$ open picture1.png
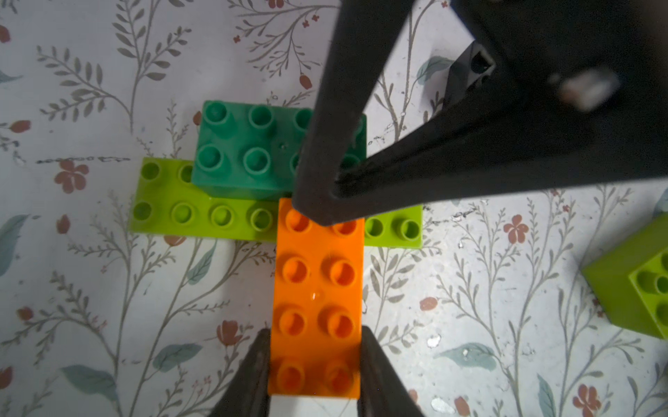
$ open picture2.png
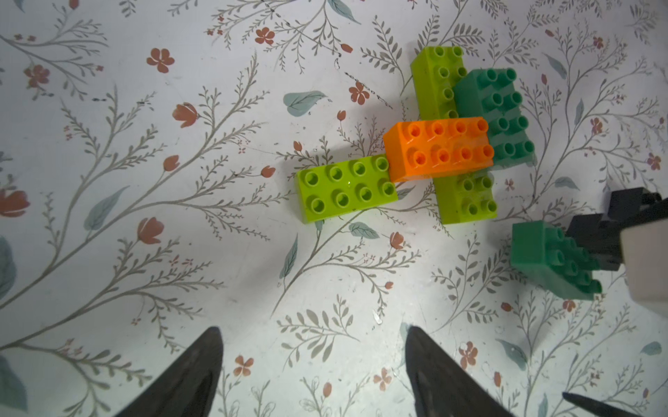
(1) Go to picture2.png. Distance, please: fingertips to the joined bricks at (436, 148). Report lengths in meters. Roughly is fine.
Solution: 0.13 m
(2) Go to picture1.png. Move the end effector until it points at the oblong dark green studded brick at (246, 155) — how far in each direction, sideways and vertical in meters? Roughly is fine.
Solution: Left by 0.03 m, up by 0.06 m
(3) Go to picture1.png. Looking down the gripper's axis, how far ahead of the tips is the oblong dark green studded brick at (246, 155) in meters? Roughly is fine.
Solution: 0.02 m
